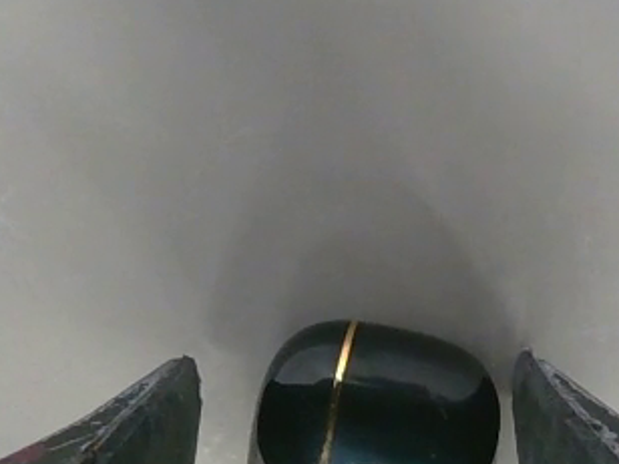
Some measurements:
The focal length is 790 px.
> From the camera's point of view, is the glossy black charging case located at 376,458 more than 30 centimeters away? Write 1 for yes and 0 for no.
0
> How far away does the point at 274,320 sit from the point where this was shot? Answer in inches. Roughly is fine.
It's about 6 inches away.
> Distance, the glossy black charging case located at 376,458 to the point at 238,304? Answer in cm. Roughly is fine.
approx 4 centimeters
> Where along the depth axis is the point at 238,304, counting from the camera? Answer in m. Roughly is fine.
I'd say 0.15 meters.
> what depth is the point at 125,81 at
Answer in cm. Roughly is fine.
Looks like 15 centimeters.
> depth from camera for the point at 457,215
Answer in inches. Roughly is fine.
Close to 5 inches.
